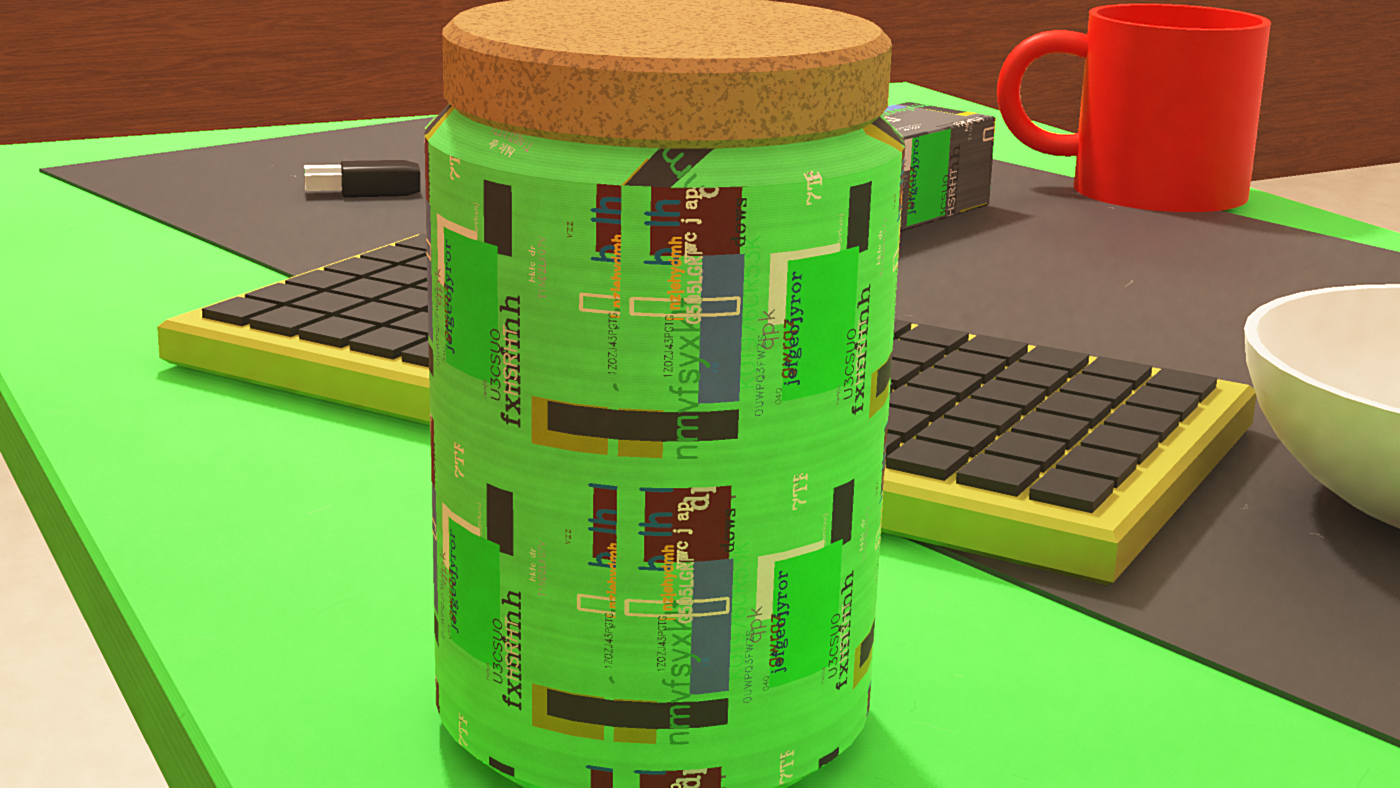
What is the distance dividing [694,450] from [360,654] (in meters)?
0.122

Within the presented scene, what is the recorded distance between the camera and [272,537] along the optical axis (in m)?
0.473

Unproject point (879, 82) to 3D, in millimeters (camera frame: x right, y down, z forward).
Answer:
(31, -54, 336)

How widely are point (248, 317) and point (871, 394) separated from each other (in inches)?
11.39

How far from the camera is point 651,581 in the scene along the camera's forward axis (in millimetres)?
336

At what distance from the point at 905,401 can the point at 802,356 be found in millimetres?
198

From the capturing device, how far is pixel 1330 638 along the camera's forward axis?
17.01 inches

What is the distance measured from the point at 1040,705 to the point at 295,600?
0.553 feet

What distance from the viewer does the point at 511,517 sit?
0.341 metres

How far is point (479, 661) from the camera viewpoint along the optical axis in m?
0.356

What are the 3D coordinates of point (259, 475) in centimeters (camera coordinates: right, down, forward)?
(-11.7, 2.2, 51.1)

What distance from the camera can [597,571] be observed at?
336 millimetres

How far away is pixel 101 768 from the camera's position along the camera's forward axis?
5.691ft

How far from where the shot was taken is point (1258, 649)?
42.6cm

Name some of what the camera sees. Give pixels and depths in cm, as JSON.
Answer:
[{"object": "mug", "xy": [1154, 104], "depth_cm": 80.3}, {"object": "jar", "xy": [659, 386], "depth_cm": 32.4}]

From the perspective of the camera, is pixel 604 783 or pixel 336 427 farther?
pixel 336 427

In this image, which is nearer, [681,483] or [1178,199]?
[681,483]

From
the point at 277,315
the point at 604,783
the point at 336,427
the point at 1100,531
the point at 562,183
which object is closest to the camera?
the point at 562,183
